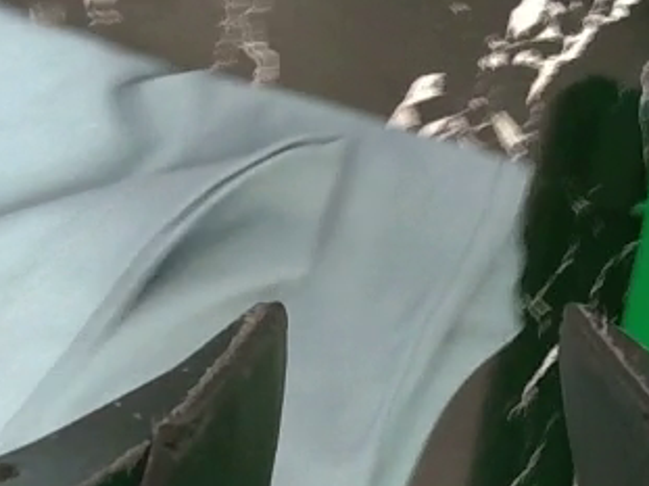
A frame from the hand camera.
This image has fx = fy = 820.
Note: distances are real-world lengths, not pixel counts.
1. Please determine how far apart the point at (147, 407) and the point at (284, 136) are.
0.160 metres.
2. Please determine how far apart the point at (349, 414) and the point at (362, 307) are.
0.033 metres.
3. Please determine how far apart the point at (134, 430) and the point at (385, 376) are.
0.173 metres.
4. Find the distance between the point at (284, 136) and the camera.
0.252 metres.
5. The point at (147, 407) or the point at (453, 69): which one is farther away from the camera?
The point at (453, 69).
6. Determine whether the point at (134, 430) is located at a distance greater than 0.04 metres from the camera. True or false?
True.
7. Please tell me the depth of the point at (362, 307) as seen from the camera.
0.258 metres.
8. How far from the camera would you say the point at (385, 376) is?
0.260 metres.
